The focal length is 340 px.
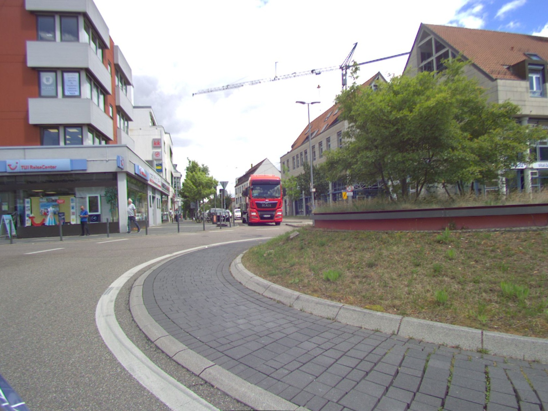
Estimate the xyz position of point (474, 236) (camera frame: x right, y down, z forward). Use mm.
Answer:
(3398, 504, 5936)

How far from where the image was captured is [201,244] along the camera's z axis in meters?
13.1

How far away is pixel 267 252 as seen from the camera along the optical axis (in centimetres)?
820

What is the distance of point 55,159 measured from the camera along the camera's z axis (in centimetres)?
1890

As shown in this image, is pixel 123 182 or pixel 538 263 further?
pixel 123 182

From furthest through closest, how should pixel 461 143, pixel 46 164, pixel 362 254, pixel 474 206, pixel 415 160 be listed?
1. pixel 46 164
2. pixel 461 143
3. pixel 415 160
4. pixel 474 206
5. pixel 362 254

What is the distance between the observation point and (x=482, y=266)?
15.7 ft

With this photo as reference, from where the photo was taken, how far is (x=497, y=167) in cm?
775

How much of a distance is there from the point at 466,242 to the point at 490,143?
2.83m

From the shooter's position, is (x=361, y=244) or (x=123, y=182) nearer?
(x=361, y=244)

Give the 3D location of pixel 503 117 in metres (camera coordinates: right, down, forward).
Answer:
(5.48, -2.04, 8.39)

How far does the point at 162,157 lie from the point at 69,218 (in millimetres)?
23723

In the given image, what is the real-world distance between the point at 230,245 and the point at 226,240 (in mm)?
2366

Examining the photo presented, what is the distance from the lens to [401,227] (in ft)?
22.7

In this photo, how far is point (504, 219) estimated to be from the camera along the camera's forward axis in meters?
6.32

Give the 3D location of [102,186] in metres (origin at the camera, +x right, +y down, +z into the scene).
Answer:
(-9.97, -1.08, 19.48)

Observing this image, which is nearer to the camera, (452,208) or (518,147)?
(452,208)

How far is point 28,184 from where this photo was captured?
737 inches

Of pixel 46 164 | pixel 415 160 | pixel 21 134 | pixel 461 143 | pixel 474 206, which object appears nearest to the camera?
pixel 474 206

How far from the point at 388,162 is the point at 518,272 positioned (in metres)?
4.13

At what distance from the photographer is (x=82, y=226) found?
1841cm

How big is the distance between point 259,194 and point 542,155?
2075 cm

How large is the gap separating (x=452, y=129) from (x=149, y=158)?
40.4 metres
